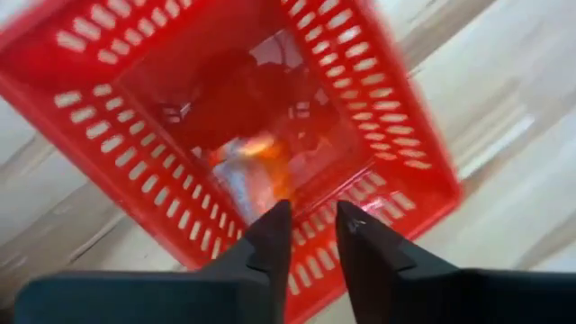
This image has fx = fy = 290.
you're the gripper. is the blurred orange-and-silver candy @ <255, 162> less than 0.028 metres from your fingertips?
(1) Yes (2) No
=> (2)
